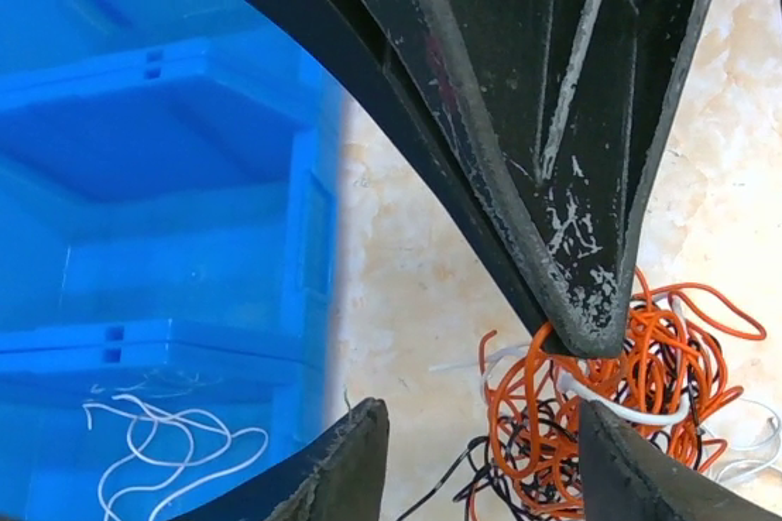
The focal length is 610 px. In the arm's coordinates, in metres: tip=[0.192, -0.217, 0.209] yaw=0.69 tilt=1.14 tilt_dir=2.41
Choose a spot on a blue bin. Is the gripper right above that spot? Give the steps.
Blue bin: pixel (103, 236)
Going straight down, the gripper lands at: (587, 459)
Error right in the picture ~ -0.340 m
Error up in the picture ~ 0.161 m
Picture right, in the arm's axes = (cos(yaw), sin(yaw)) = (cos(0.69), sin(0.69)) = (0.771, 0.637)
Picture up, in the arm's axes = (-sin(yaw), cos(yaw)) = (-0.637, 0.771)
Move = error right * picture right + error up * picture up = -0.340 * (0.771, 0.637) + 0.161 * (-0.637, 0.771) = (-0.365, -0.092) m
Goal = tip + move = (0.192, -0.217) + (-0.365, -0.092) = (-0.173, -0.309) m
Distance to move = sqrt((-0.365)**2 + (-0.092)**2) = 0.376 m
Lined up (within 0.02 m)? 0.376 >= 0.02, so no
